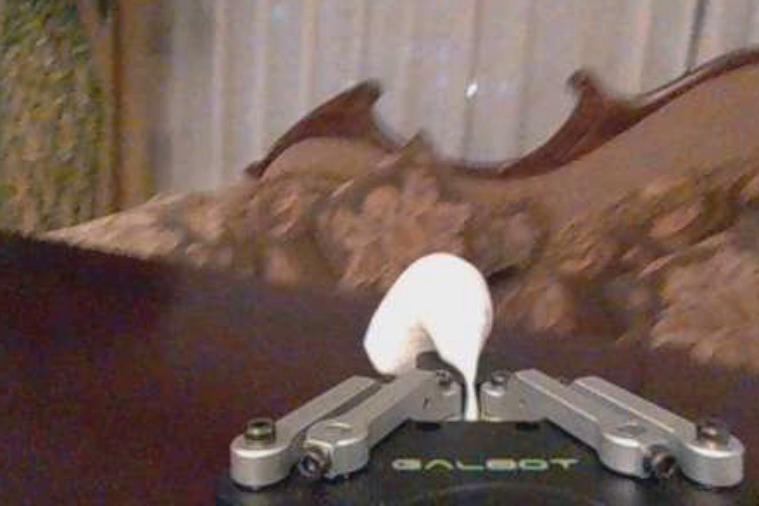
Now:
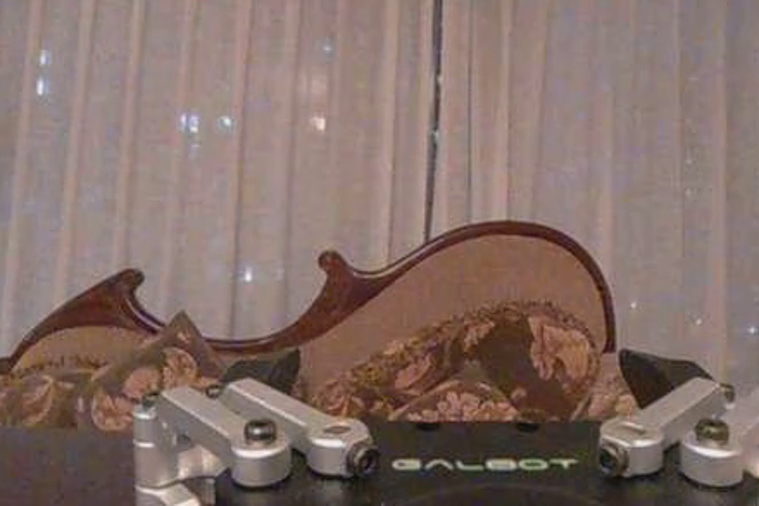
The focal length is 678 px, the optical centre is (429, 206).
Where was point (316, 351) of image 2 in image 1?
[563, 182]
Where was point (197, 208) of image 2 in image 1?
[434, 18]
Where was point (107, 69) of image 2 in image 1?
out of view
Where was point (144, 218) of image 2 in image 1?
[381, 28]
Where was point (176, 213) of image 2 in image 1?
[413, 23]
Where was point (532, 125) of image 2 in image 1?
out of view
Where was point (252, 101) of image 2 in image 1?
out of view
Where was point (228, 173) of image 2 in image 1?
out of view
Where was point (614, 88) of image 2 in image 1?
out of view
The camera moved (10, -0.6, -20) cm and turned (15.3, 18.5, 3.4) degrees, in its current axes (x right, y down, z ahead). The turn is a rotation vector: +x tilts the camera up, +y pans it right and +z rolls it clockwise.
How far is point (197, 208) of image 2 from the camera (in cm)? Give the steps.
In image 1: (434, 18)
Lens distortion: small
With the camera's turn undone = (434, 18) rotated by (-15.3, -18.5, -3.4) degrees = (204, 207)
Parallax in x = 204 - 197 = 7 px, too small to triangulate
Depth by eye: about 251.1 cm
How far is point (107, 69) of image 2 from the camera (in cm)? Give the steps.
In image 1: out of view, so can't triangulate
Depth by eye: about 252.7 cm
